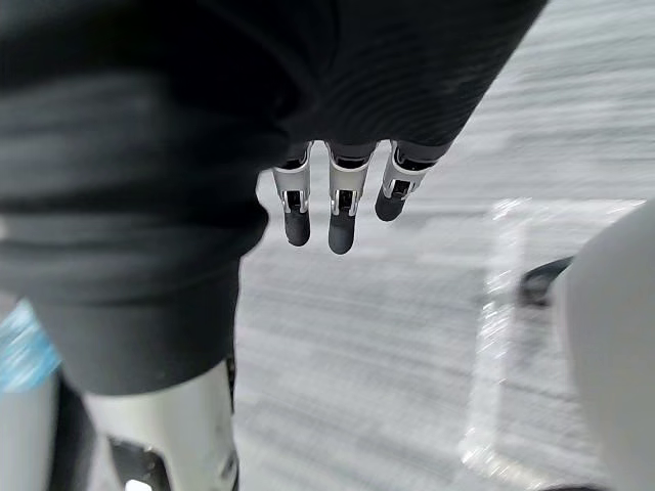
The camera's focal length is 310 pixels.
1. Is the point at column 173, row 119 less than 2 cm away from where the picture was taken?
no
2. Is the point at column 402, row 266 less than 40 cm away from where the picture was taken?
no
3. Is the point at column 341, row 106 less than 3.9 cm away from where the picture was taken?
no
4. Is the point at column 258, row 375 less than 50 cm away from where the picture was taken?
no
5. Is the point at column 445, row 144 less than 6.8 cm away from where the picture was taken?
no
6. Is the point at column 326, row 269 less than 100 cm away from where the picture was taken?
yes
